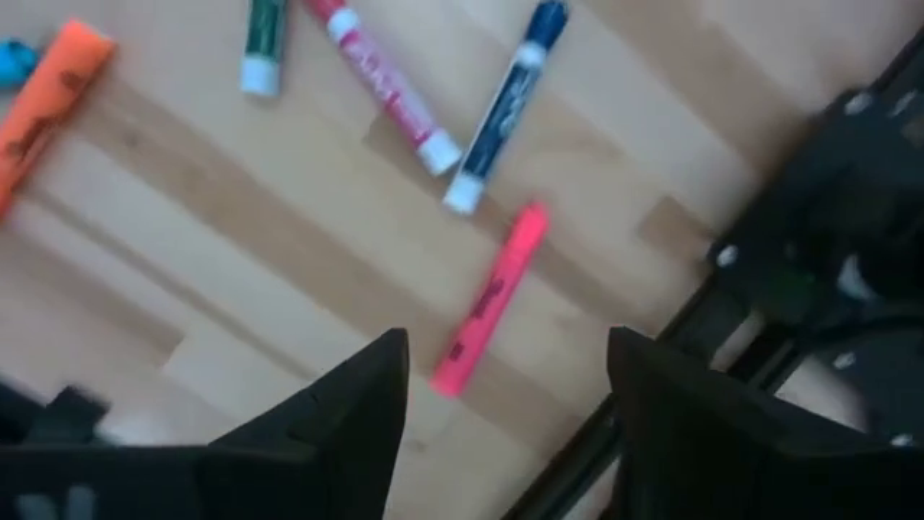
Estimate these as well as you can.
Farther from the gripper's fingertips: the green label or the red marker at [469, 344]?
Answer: The green label.
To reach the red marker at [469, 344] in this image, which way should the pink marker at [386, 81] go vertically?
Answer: Down.
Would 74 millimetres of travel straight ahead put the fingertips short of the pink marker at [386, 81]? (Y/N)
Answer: Y.
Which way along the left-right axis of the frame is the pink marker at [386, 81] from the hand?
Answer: Left.
